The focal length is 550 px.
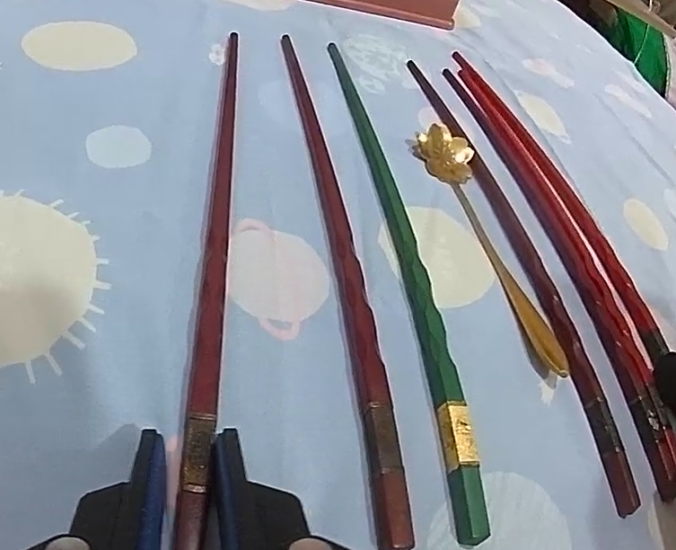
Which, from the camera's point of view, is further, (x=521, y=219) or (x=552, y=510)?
(x=521, y=219)

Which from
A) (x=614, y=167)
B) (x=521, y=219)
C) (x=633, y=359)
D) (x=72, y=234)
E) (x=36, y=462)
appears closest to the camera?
(x=36, y=462)

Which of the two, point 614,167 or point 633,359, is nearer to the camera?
point 633,359

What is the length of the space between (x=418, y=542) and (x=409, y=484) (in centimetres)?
1.5

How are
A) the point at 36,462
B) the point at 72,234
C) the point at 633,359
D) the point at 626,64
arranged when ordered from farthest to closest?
the point at 626,64, the point at 633,359, the point at 72,234, the point at 36,462

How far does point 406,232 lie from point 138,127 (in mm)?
104

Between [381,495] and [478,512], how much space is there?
2.9 centimetres

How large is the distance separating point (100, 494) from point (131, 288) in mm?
70

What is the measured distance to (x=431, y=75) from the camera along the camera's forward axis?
29.3cm

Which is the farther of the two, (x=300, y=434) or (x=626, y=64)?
(x=626, y=64)

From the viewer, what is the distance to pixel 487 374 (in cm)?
16.9

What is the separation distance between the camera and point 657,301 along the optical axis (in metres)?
0.232

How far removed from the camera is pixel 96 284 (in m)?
0.142

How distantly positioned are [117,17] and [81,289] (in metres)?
0.173

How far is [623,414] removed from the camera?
176 mm

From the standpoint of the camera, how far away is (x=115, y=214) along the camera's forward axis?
0.525 feet

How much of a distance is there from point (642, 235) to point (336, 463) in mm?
222

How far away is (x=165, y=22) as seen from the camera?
0.813ft

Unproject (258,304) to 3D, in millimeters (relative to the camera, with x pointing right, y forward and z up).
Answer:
(-23, 156, -8)

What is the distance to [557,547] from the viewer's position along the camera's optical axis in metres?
0.138

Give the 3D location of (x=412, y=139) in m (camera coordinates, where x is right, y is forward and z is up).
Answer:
(0.035, 0.240, 0.059)

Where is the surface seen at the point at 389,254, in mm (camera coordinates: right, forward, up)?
(18, 187, 7)

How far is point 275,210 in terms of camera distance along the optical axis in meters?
0.184
